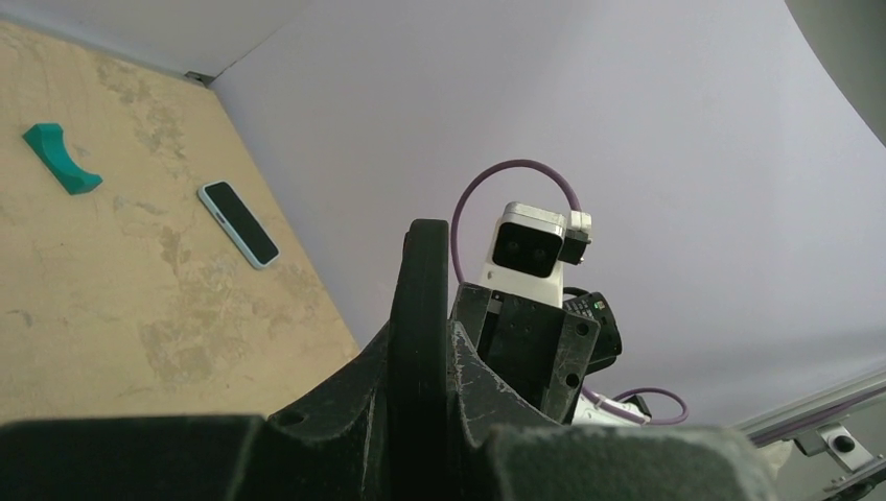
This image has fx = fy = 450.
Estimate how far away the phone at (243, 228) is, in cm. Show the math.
Physical span ≈ 15.1 cm
Edges: (209, 183), (269, 263)
Span in the image = √((269 - 209)² + (263 - 183)²) = 100 px
Depth = focal length × physical span / span in the image = 450 × 15.1 / 100 = 68.0 cm
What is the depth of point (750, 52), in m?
0.70
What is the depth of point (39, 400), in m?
0.37
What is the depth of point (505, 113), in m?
0.78
